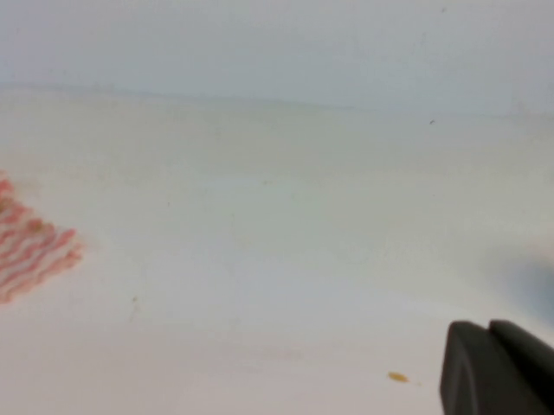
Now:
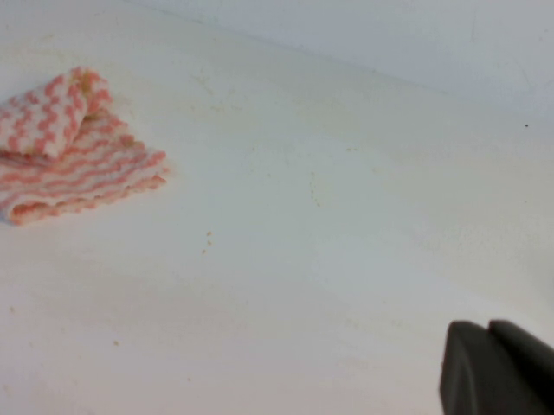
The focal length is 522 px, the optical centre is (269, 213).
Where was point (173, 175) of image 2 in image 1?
[88, 250]
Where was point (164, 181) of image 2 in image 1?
[79, 258]
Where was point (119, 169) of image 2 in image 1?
[29, 257]
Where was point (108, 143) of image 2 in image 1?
[15, 232]
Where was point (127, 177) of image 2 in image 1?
[39, 263]
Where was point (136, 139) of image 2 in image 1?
[44, 222]
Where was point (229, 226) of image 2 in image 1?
[153, 287]
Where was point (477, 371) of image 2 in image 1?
on the gripper
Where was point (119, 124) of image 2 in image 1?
[24, 210]
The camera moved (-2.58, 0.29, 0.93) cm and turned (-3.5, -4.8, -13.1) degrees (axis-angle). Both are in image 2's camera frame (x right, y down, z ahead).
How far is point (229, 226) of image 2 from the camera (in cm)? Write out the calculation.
Match in image 1: (153, 287)
Lens distortion: small
Corrected for the turn = (153, 287) rotated by (3.5, 4.8, 13.1) degrees = (188, 231)
Shift in x = 188 - 229 = -41 px
Pixels from centre = 188 - 269 = -81 px
Depth = (focal length · move right - pixels from centre · move ahead) / shift = (522 · (-2.58) - (-81) · 0.93) / (-41) = (-1346.76 - (-75.33)) / (-41) = -1271.43 / (-41) = 31.0 cm
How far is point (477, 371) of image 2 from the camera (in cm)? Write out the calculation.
Match in image 1: it moves with the camera, so can't triangulate
Depth ≈ 9.1 cm
